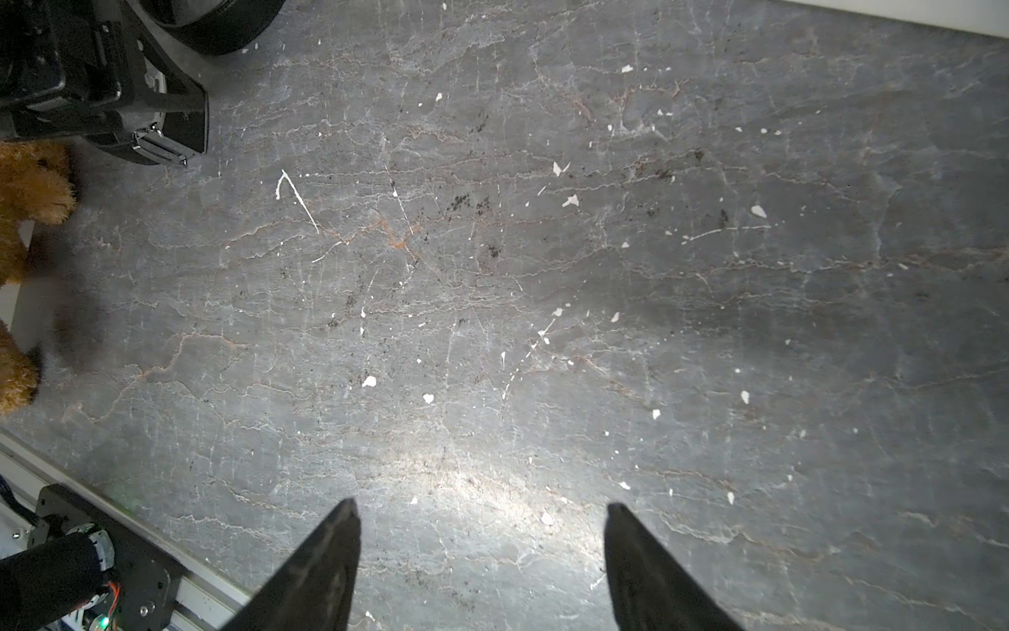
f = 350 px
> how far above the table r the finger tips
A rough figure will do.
I'd estimate 153 mm.
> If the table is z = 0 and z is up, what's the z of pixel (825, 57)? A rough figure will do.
Its height is 0 mm.
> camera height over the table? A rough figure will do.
The camera is at 248 mm.
